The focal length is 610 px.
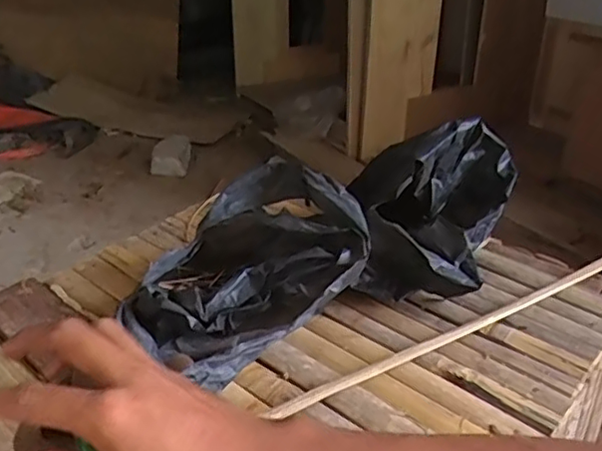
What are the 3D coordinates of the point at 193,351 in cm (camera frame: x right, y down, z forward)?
(-8.1, 9.5, 46.3)

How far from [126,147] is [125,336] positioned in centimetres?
184.4

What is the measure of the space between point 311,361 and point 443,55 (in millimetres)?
1651

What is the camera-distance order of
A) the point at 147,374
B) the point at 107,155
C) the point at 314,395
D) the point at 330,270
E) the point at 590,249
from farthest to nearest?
1. the point at 107,155
2. the point at 590,249
3. the point at 330,270
4. the point at 314,395
5. the point at 147,374

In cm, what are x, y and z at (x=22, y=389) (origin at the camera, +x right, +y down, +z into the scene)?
(-14.3, 8.4, 31.5)

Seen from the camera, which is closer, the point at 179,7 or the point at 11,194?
the point at 11,194

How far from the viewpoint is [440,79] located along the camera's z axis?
1994 mm

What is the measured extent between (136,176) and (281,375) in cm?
152.8

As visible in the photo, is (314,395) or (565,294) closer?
(314,395)

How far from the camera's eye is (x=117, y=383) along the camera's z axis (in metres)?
0.312

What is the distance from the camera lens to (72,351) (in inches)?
12.92

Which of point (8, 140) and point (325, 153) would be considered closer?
point (325, 153)

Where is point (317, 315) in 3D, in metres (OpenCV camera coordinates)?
(0.015, 0.081, 0.551)

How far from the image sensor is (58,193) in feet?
5.990

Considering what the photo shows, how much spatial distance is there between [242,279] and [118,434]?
21.4 cm

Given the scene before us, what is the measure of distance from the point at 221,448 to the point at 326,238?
22.9 cm

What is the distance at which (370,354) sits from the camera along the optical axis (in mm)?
503

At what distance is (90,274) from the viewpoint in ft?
2.038

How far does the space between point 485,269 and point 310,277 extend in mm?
198

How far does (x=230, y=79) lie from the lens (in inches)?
103.02

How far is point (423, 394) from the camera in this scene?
1.522 feet

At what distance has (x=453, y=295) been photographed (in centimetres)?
53.8

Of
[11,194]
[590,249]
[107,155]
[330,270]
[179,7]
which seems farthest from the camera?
[179,7]
